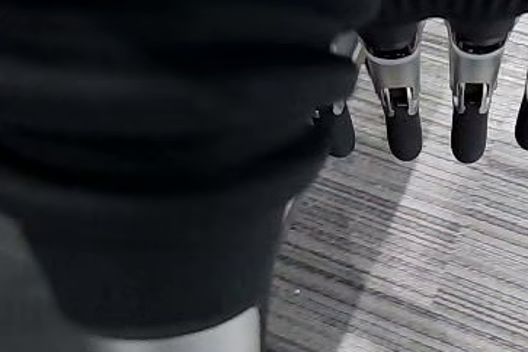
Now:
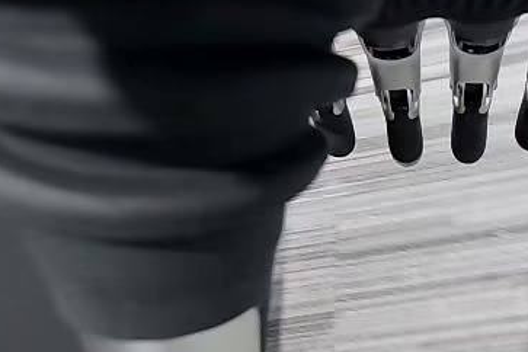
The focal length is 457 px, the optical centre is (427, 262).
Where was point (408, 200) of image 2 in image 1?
out of view
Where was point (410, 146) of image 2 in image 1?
on the gripper
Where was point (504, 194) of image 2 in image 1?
out of view
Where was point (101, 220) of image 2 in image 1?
on the gripper
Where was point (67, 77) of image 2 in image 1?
on the gripper
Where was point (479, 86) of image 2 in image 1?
on the gripper
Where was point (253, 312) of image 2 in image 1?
on the gripper
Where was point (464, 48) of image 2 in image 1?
on the gripper
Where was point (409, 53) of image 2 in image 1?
on the gripper
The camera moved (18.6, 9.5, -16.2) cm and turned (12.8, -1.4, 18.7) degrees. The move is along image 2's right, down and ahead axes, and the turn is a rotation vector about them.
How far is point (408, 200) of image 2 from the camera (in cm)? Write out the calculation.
Same point in image 1: out of view, so can't triangulate
Estimated depth ≈ 75.4 cm
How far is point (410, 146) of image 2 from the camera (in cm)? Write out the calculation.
Same point in image 1: it moves with the camera, so can't triangulate
Estimated depth ≈ 19.8 cm
